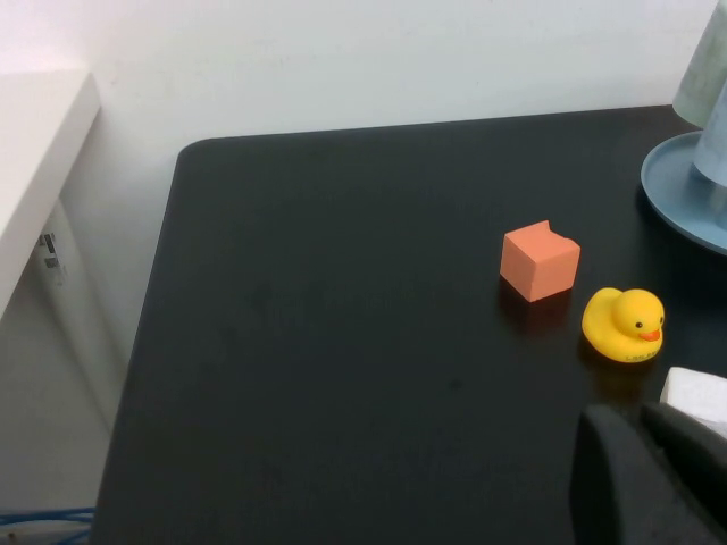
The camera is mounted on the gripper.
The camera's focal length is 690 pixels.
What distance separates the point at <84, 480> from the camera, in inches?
40.3
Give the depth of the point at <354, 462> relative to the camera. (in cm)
39.8
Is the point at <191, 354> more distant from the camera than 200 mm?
yep
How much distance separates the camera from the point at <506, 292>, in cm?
50.7
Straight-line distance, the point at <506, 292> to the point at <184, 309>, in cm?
23.4
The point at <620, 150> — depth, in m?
0.656
